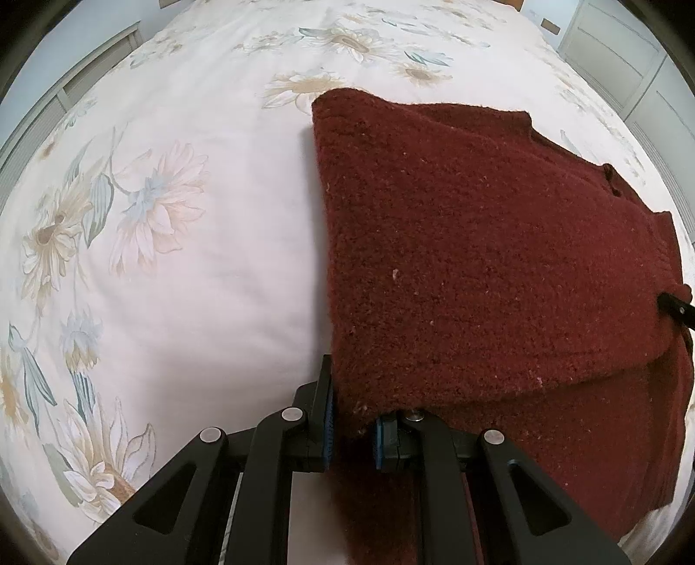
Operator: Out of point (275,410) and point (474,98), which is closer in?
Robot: point (275,410)
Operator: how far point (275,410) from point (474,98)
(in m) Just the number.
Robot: 0.307
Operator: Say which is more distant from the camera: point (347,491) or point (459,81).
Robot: point (459,81)
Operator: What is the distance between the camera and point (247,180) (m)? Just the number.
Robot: 0.141
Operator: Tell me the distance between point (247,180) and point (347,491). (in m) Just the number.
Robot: 0.170
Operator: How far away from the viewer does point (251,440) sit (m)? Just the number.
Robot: 0.068
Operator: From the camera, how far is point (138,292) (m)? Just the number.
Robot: 0.114
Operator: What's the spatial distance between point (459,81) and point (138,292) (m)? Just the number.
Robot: 0.347
